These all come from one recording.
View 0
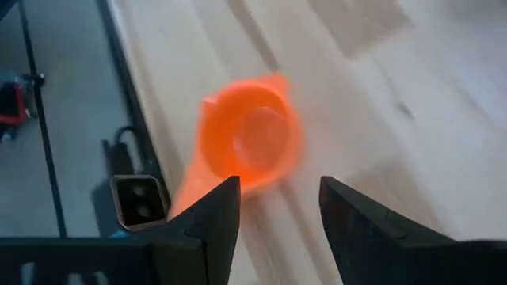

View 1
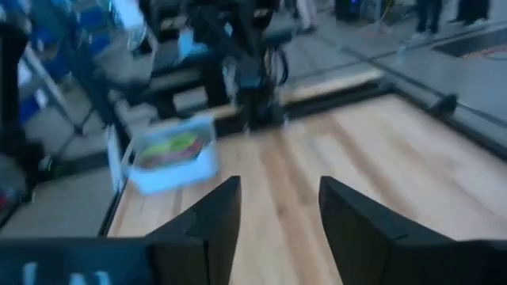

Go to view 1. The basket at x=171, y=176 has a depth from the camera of 543 millimetres.
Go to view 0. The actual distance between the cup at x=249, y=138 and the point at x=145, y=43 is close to 170 millimetres.
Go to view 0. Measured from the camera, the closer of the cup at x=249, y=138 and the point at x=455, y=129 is the point at x=455, y=129.
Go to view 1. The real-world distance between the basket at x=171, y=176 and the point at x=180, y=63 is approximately 644 millimetres.
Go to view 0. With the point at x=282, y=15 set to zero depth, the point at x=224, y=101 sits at -33 millimetres.
